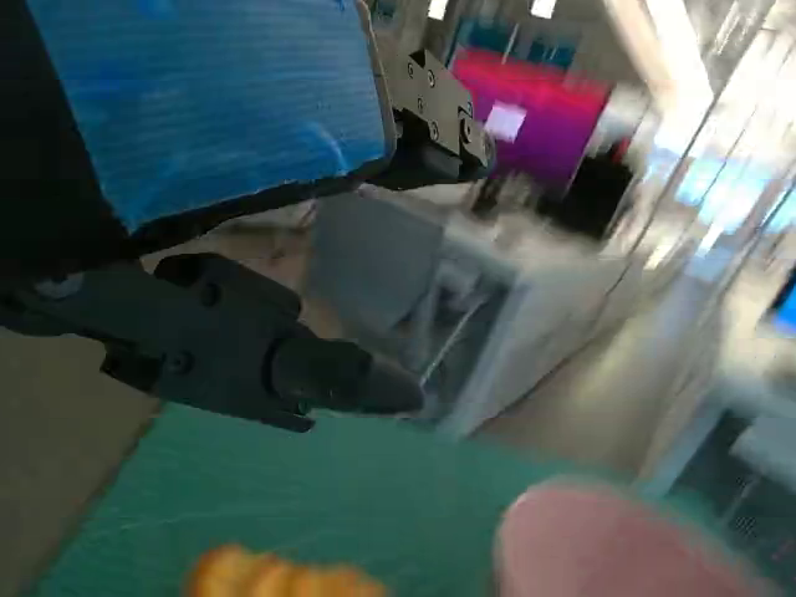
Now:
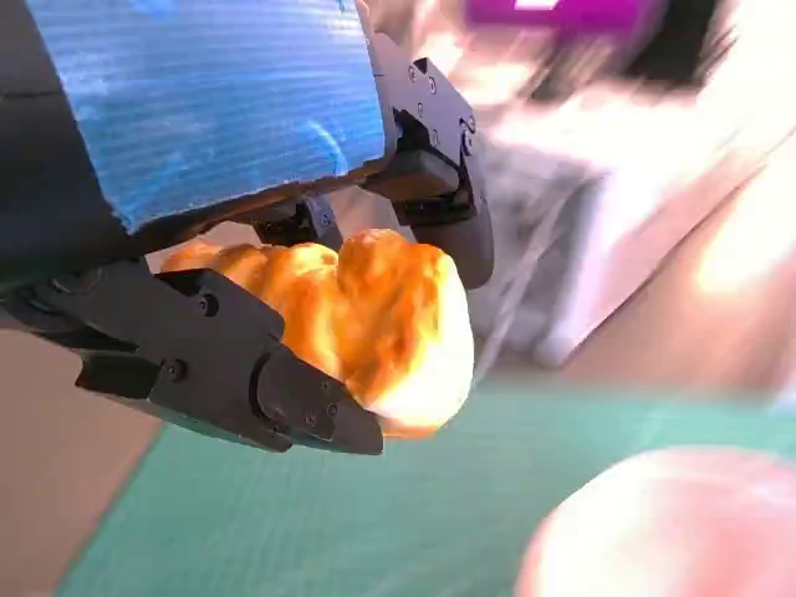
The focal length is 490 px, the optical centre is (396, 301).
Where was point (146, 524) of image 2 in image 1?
[155, 477]
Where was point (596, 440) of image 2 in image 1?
[511, 483]
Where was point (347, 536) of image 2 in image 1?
[325, 516]
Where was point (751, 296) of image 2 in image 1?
[615, 413]
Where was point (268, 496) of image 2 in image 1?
[259, 475]
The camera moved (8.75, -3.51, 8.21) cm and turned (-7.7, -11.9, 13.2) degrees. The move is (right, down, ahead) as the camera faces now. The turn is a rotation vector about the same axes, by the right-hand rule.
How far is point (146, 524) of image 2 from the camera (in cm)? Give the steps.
Same point in image 1: (155, 477)
Lens distortion: small
Corrected for the turn = (155, 477) rotated by (7.7, 11.9, -13.2) degrees = (311, 431)
Shift in x = 311 − 146 = 165 px
Pixels from centre = 311 − 396 = -85 px
Depth = (focal length × move right − pixels from centre × move ahead) / shift = (490 × 8.75 − (-85) × 8.21) / 165 = (4287.5 − (-697.85)) / 165 = 4985.35 / 165 = 30.2 cm
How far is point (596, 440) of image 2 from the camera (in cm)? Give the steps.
Same point in image 1: (511, 483)
Lens distortion: small
Corrected for the turn = (511, 483) rotated by (7.7, 11.9, -13.2) degrees = (652, 379)
Shift in y = 379 − 440 = -61 px
Pixels from centre = 379 − 301 = 78 px
Depth = (focal length × move down − pixels from centre × move ahead) / shift = (490 × (-3.51) − 78 × 8.21) / (-61) = (-1719.9 − 640.38) / (-61) = -2360.28 / (-61) = 38.7 cm
